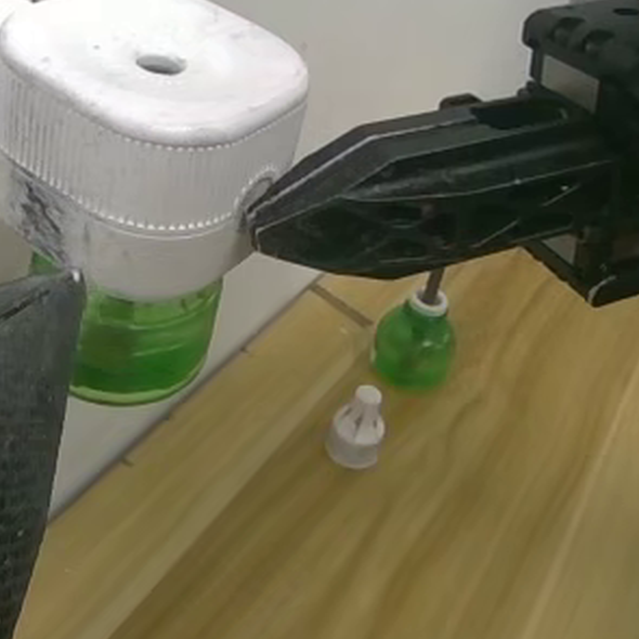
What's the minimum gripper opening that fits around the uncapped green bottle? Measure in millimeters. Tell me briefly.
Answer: For the uncapped green bottle, the width is 40 millimeters.
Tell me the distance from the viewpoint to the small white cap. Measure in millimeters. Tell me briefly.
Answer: The small white cap is at a depth of 394 millimeters.
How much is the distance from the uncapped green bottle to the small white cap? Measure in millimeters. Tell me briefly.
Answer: distance from the uncapped green bottle to the small white cap is roughly 59 millimeters
